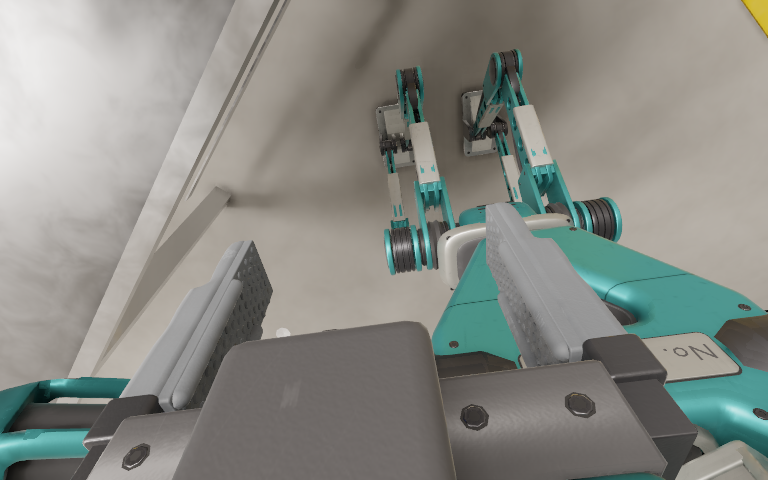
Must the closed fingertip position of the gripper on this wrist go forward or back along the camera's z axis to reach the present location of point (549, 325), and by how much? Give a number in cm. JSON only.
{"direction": "back", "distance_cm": 6.6}

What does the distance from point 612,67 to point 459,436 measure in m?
1.427

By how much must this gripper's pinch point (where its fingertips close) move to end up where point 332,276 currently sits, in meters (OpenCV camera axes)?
(-0.211, 0.149, 1.403)

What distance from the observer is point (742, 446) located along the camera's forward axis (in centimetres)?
23.7

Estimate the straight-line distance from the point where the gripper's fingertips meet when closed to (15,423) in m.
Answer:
0.245

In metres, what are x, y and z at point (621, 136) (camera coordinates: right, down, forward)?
(0.816, -0.355, 1.279)

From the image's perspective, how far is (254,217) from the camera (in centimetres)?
140.8

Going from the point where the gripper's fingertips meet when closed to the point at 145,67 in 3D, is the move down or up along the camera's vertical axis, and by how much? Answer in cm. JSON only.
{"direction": "up", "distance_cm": 16.2}

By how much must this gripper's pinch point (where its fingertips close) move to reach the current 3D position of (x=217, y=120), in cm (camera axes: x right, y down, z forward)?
(-15.7, -12.0, 20.3)

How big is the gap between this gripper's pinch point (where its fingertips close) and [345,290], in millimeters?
1468

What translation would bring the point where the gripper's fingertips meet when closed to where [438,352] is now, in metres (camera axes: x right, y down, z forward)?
(0.055, 0.100, 0.186)

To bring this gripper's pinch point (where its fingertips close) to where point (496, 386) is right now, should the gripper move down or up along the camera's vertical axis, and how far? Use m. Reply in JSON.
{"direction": "down", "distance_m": 0.022}

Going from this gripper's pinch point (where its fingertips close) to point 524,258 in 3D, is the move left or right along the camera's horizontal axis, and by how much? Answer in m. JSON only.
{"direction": "right", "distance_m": 0.048}

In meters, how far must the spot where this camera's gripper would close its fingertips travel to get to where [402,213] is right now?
0.899

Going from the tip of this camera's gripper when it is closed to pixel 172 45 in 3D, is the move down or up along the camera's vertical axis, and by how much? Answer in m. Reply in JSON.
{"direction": "up", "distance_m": 0.178}

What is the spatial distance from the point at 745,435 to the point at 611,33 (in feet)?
3.996

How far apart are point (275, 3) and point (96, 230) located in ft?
1.064

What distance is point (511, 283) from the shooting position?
12.6 centimetres

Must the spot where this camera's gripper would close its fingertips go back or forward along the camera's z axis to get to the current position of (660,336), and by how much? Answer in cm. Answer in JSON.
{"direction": "forward", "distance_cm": 15.9}

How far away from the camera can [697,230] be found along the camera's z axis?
148.4cm
